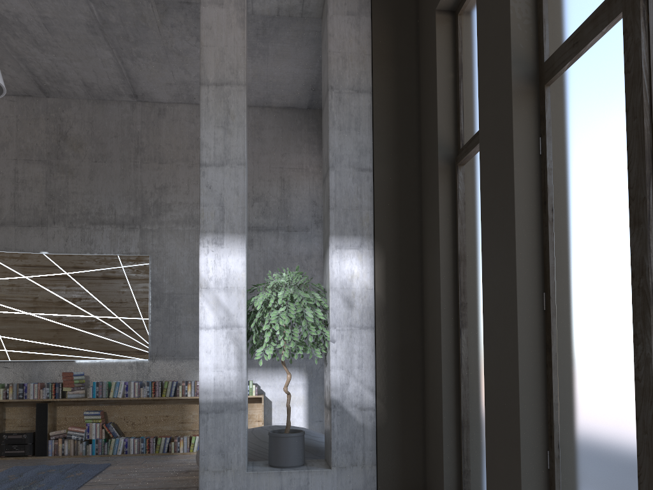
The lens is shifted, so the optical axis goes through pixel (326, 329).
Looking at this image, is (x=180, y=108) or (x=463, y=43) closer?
(x=463, y=43)

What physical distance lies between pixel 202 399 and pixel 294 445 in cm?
91

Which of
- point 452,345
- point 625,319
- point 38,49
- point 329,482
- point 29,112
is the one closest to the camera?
point 625,319

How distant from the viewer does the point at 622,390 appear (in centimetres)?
260

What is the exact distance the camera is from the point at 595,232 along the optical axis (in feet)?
9.21

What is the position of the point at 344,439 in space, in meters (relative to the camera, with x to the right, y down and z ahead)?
(0.16, 0.97, 4.96)

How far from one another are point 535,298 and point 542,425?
732mm

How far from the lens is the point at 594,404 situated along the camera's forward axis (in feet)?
9.27

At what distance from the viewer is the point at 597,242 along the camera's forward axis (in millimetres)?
2790

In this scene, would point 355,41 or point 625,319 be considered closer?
point 625,319

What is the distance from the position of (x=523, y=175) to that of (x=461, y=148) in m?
1.44

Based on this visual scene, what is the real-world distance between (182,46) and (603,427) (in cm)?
643

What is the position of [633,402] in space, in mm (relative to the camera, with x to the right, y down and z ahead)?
(1387, 332, 2525)

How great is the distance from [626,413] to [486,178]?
1.78 metres

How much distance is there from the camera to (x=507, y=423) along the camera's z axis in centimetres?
335

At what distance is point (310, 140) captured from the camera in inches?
336

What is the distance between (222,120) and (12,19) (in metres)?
3.28

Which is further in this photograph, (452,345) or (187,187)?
(187,187)

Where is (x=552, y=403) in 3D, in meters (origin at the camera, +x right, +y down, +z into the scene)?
(1.28, 0.42, 3.16)

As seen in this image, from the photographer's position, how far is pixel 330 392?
4965 millimetres

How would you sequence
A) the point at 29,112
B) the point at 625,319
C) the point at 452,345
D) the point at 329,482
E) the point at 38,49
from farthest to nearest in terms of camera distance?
the point at 29,112, the point at 38,49, the point at 329,482, the point at 452,345, the point at 625,319

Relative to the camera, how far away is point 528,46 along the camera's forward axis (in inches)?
130

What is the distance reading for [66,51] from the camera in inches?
271
